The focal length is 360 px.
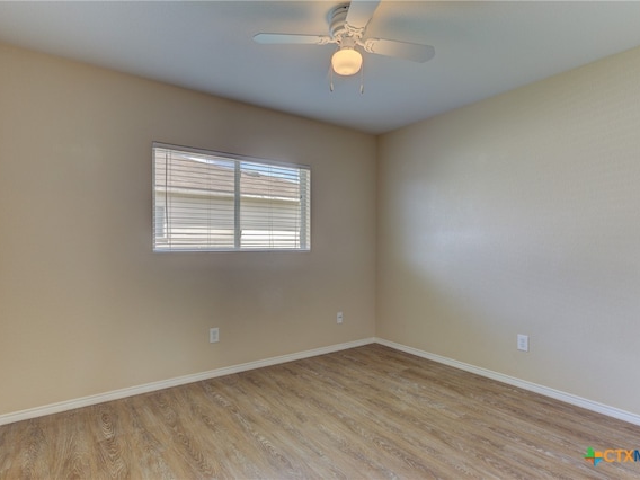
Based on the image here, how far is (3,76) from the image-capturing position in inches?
88.3

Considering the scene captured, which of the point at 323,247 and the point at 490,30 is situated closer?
the point at 490,30

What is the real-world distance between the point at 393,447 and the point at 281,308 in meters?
1.70

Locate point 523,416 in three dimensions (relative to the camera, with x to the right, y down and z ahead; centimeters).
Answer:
(134, 116, 236)

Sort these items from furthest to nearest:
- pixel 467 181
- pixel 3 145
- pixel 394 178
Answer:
1. pixel 394 178
2. pixel 467 181
3. pixel 3 145

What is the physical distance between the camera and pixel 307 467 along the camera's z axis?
1.83 m

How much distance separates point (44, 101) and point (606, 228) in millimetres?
3839

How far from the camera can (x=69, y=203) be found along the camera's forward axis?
244cm

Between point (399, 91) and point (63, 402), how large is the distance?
3.36 metres

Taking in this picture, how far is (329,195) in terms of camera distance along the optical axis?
3.79 meters

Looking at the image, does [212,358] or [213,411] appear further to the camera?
[212,358]

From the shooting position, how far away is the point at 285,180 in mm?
3513

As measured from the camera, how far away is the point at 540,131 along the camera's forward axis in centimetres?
275

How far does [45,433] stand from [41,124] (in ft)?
6.35

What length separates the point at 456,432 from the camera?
7.12 ft

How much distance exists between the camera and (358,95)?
3005 millimetres

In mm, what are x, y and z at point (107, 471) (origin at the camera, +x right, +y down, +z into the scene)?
(-1056, 1151, 1777)

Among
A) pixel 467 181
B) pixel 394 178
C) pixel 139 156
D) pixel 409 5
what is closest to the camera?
pixel 409 5

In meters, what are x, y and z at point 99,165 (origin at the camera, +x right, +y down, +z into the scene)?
(-1.57, -0.53, 2.54)

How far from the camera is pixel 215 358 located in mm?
3056

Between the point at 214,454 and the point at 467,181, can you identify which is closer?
the point at 214,454

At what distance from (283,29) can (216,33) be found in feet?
1.31

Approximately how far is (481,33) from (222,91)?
76.3 inches
